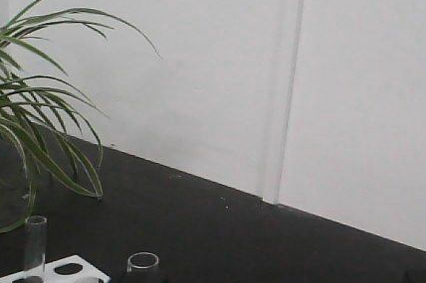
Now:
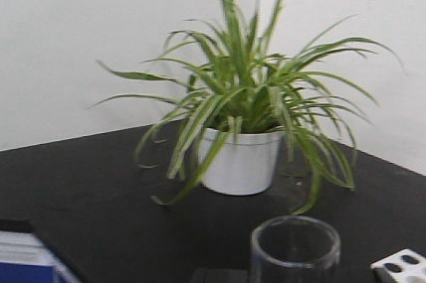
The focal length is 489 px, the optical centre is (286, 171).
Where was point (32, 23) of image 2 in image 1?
out of view
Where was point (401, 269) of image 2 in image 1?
[41, 282]
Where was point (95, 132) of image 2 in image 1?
out of view
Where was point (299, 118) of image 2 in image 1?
[4, 108]
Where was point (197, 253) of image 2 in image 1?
out of view
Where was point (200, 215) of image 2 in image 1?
out of view
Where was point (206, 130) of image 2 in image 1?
out of view
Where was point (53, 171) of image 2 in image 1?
out of view
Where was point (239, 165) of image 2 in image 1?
out of view
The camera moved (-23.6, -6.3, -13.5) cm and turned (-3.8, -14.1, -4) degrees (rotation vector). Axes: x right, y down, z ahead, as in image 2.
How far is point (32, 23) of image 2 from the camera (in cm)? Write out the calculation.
Same point in image 1: out of view, so can't triangulate
Estimated depth ≈ 94.2 cm
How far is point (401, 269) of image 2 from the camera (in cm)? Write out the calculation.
Same point in image 1: (41, 282)
Lens distortion: small
Corrected for the turn = (41, 282) rotated by (3.8, 14.1, 4) degrees = (174, 229)
Parallax in x = 174 − 401 = -227 px
Pixels from centre = 174 − 286 = -112 px
Depth = (focal length × move right − pixels from centre × move ahead) / parallax = (489 × (-23.6) − (-112) × (-13.5)) / (-227) = (-11540.4 − 1512) / (-227) = -13052.4 / (-227) = 57.5 cm
